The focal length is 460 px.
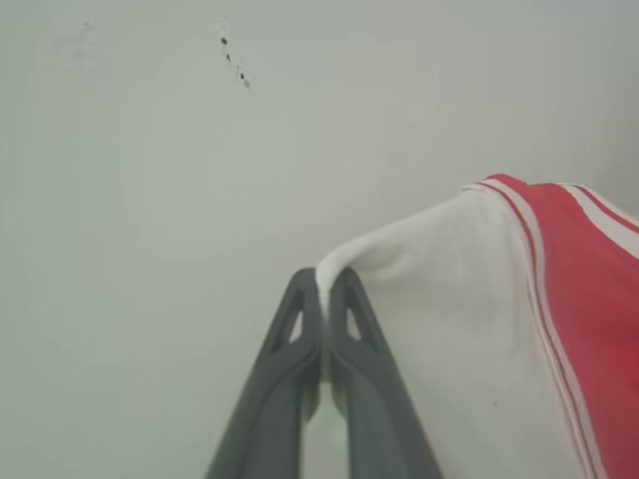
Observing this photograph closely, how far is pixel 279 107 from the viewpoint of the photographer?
38.2cm

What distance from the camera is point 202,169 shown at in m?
0.384

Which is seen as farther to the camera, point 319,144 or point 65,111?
point 319,144

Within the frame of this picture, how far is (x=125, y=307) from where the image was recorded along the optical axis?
405 mm

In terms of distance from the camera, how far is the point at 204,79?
1.185 feet

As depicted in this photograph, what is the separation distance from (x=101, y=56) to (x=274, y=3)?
0.441 ft

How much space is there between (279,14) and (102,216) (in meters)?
0.213

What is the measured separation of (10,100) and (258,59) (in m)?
0.183

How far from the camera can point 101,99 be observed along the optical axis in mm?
351

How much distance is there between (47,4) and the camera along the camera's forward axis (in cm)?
32.5

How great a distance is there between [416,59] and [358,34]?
0.191 feet

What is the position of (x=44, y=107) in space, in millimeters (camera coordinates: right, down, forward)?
(-203, -98, 344)

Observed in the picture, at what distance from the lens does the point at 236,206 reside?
0.403 metres

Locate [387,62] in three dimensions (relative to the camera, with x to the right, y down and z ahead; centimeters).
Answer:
(5.8, -15.3, 39.3)

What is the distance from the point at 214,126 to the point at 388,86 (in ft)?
0.506

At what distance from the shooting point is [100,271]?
39.2 centimetres

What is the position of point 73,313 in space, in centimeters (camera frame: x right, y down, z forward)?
(-21.2, 6.4, 39.9)

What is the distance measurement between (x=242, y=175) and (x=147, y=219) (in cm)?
8.6

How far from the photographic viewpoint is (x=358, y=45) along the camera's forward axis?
1.246 ft
